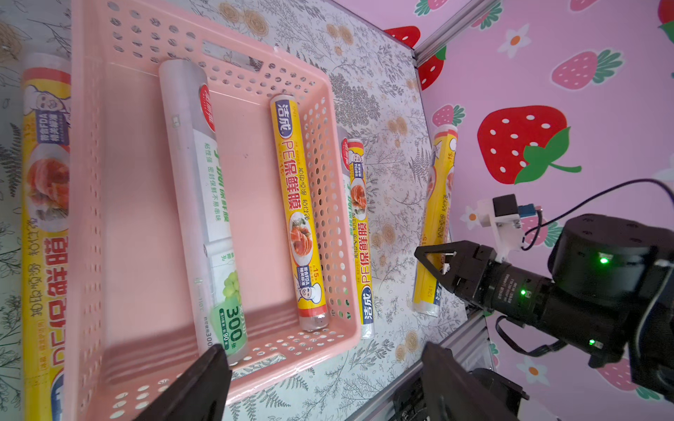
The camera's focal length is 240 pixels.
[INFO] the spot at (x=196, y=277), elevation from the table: 40 mm
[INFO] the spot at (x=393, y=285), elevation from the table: 0 mm
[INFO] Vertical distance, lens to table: 314 mm
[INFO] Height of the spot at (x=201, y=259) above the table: 44 mm
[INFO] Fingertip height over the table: 229 mm
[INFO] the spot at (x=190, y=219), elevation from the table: 40 mm
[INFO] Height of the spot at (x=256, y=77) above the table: 47 mm
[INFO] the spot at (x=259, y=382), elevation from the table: 81 mm
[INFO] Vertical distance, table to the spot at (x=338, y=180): 78 mm
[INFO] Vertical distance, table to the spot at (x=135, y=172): 0 mm
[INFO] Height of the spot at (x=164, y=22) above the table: 76 mm
